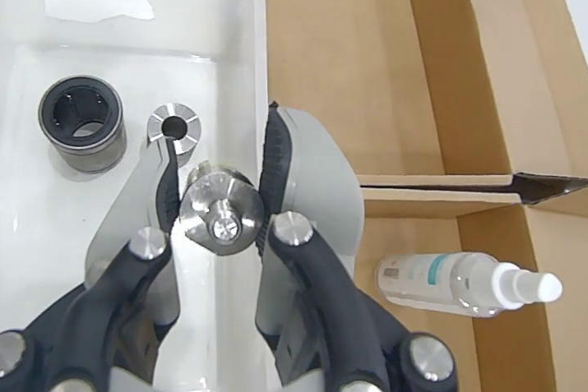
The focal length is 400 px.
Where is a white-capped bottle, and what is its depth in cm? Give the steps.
Pixel: (473, 283)
Endpoints: (465, 314), (473, 253)
Size in pixels = sqrt((473 - 465)^2 + (314 - 253)^2) = 62 px
Physical size: about 3.8 cm
Depth = focal length * physical size / size in pixels = 400 * 3.8 / 62 = 24.5 cm
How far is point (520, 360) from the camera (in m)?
0.286
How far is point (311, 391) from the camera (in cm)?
6.0
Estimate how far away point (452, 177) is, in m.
0.291
